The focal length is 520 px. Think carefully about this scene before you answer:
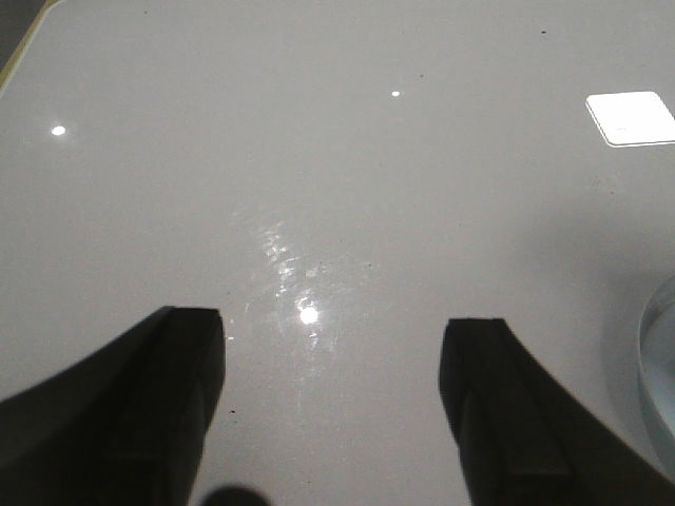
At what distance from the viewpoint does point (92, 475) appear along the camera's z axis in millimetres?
70

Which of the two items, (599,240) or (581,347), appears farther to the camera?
(599,240)

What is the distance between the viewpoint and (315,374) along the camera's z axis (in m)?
0.355

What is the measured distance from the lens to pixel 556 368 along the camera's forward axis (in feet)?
1.147

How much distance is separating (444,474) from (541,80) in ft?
1.352

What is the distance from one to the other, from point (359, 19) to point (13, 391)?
20.91 inches

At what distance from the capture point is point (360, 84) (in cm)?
56.0

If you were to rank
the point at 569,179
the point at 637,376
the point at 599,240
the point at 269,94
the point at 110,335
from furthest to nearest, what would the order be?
the point at 269,94 → the point at 569,179 → the point at 599,240 → the point at 110,335 → the point at 637,376

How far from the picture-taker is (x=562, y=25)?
61.0 cm

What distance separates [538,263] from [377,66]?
0.966 ft

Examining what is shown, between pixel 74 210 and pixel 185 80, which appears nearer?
pixel 74 210

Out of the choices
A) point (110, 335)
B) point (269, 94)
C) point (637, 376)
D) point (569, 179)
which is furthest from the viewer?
point (269, 94)

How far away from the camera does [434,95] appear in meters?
0.542

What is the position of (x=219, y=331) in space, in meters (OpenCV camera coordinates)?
(-0.024, 0.021, 0.107)

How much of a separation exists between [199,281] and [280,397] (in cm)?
11.8

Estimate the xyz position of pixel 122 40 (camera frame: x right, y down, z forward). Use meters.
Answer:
(-0.266, -0.233, 0.643)

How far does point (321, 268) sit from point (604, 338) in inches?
8.24

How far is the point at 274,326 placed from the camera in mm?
381

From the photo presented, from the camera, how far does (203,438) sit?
95 mm

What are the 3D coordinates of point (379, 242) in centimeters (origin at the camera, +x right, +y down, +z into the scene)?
(3.3, 1.1, 42.3)

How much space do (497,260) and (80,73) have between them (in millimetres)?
509

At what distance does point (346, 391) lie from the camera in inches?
13.65

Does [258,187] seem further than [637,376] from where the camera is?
Yes
